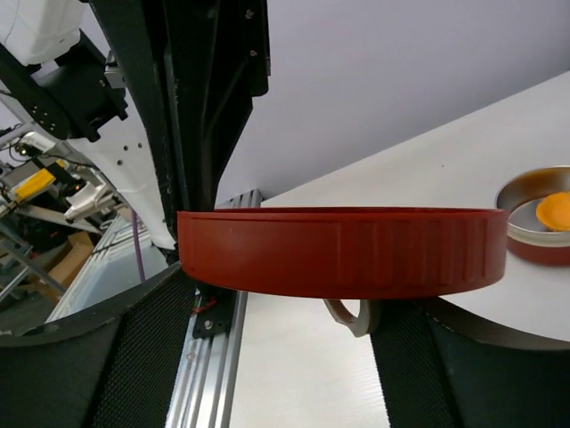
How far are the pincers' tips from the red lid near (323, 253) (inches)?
2.8 inches.
